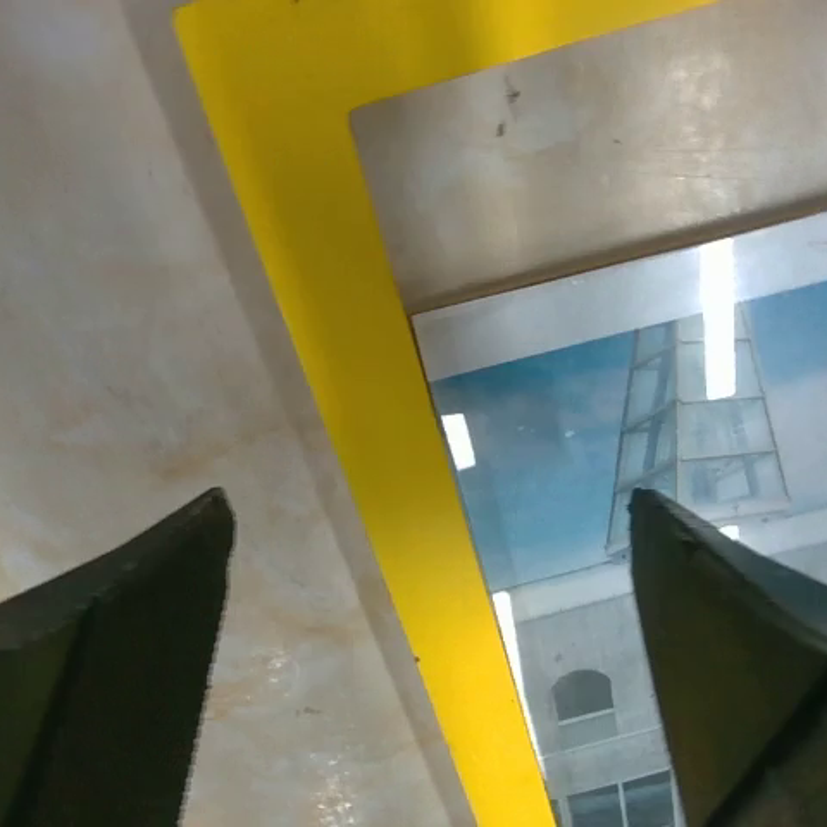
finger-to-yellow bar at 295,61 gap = 85 mm
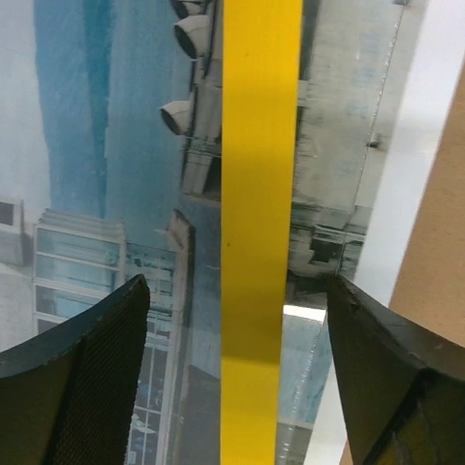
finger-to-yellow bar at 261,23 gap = 85 mm
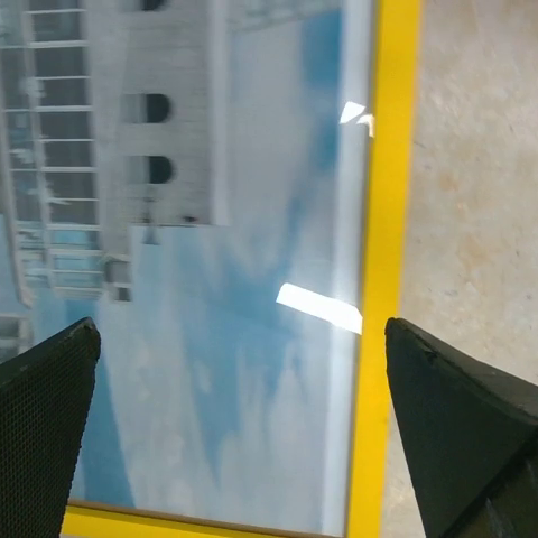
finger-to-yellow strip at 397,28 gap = 248 mm
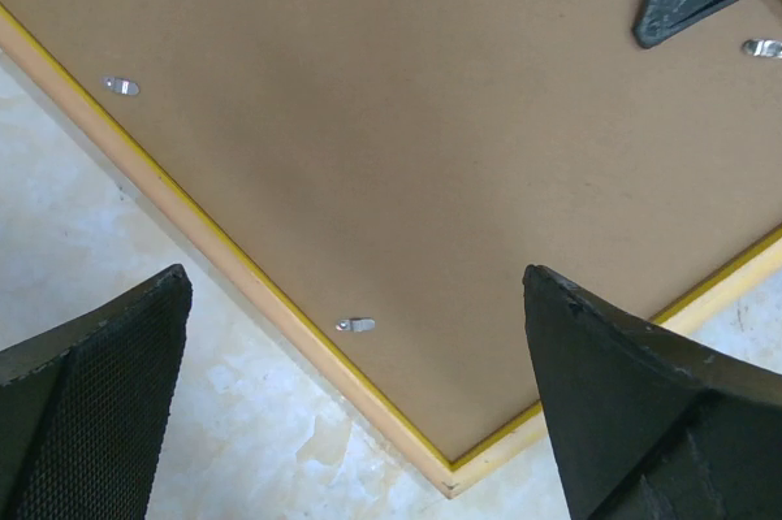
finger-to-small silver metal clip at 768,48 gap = 266 mm
